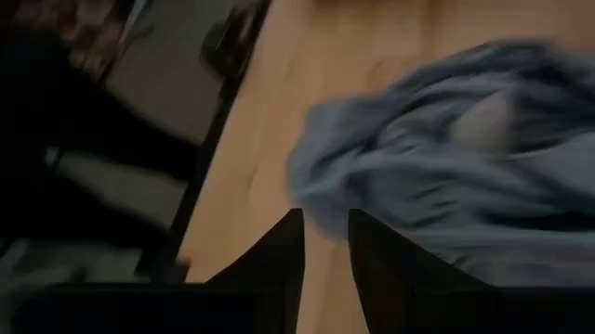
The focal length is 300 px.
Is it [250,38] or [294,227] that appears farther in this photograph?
[250,38]

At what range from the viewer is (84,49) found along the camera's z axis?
1.79 metres

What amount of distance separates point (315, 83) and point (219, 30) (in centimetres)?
12.0

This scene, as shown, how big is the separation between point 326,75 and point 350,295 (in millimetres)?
219

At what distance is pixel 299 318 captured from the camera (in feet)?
0.77

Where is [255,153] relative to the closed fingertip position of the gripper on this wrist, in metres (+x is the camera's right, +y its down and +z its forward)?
(-0.056, -0.034, 0.204)

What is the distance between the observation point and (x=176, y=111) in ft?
5.18

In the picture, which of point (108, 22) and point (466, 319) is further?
point (108, 22)

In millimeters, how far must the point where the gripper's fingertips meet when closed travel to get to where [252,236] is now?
180

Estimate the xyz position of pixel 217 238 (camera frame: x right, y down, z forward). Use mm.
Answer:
(-78, 67, 287)

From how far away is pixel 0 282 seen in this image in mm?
1371

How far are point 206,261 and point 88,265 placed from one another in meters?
1.47

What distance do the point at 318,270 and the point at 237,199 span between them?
10.6 centimetres

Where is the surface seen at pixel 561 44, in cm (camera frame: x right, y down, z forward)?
(22.3, -10.6, 25.4)

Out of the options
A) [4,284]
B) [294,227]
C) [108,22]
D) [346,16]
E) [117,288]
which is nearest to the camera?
[117,288]

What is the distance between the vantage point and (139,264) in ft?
0.97

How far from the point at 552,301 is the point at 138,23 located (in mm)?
2580

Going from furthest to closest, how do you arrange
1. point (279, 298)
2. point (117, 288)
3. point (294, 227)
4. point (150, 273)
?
1. point (150, 273)
2. point (294, 227)
3. point (279, 298)
4. point (117, 288)

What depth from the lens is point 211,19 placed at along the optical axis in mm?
1835

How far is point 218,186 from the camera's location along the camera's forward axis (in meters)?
0.31

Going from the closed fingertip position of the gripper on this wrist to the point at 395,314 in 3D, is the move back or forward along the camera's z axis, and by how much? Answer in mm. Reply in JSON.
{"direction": "back", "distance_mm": 42}

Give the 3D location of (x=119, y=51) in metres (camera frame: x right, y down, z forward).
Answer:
(-1.188, -0.776, 1.977)

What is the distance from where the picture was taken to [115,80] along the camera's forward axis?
6.254 feet

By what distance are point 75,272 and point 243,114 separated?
1.54 m

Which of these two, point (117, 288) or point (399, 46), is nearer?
point (117, 288)

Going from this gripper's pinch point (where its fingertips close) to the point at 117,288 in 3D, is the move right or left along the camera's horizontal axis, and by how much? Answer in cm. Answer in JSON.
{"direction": "left", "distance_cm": 3.2}

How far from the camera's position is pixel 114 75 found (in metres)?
1.93
